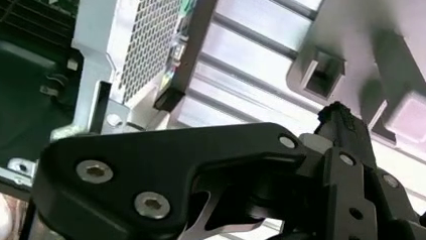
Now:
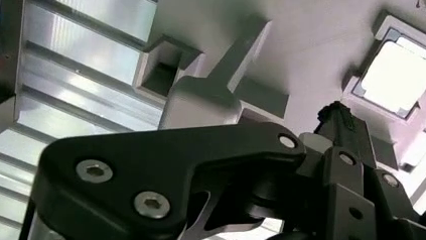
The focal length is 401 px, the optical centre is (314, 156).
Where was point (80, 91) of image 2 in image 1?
[236, 93]
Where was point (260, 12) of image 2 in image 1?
[395, 29]
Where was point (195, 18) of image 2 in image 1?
[345, 34]
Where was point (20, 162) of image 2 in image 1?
hidden
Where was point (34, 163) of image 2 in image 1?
hidden
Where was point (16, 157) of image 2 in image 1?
hidden
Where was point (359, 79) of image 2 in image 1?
out of view
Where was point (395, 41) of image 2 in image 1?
out of view
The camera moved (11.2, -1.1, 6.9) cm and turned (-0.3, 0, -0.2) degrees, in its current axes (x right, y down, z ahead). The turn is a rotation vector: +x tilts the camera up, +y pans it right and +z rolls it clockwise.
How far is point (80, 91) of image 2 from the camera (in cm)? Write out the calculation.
Same point in image 1: (236, 93)
Lens distortion: small
Corrected for the turn = (236, 93) rotated by (0.3, 0, 0.2) degrees = (236, 91)
Disparity in x = 236 − 80 = 156 px
Pixels from centre = 236 − 314 = -78 px
Depth = (focal length × move right − pixels from centre × move ahead) ÷ disparity = (401 × 11.2 − (-78) × 6.9) ÷ 156 = (4491.2 − (-538.2)) ÷ 156 = 5029.4 ÷ 156 = 32.2 cm
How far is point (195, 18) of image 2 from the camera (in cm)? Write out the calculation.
Same point in image 1: (345, 34)
Lens distortion: small
Corrected for the turn = (345, 34) rotated by (0.3, 0, 0.2) degrees = (345, 32)
Disparity in x = 345 − 195 = 150 px
Pixels from centre = 345 − 314 = 31 px
Depth = (focal length × move right − pixels from centre × move ahead) ÷ disparity = (401 × 11.2 − 31 × 6.9) ÷ 150 = (4491.2 − 213.9) ÷ 150 = 4277.3 ÷ 150 = 28.5 cm
